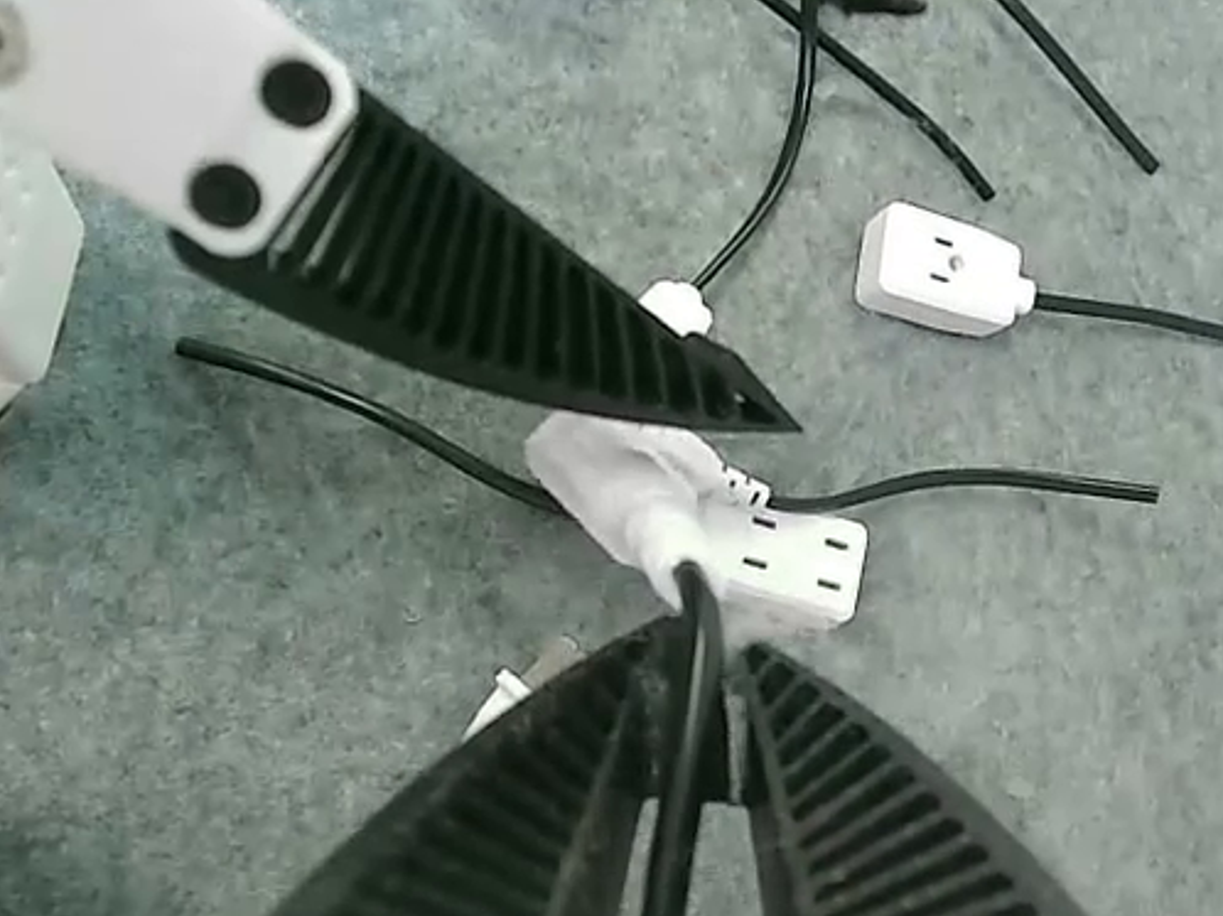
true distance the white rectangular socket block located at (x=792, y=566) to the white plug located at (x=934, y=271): 4.1 inches
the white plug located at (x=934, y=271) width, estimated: 1.3 inches
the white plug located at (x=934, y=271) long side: 2.3 inches
